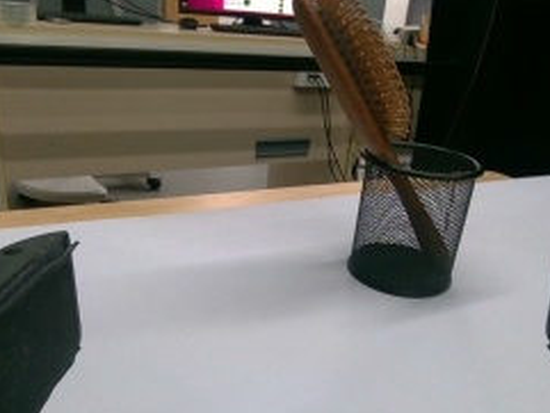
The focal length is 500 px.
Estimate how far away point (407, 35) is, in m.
1.813
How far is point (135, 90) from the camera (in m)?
1.444
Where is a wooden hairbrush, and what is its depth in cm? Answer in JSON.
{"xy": [350, 51], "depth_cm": 31.9}
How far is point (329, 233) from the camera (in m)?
0.472
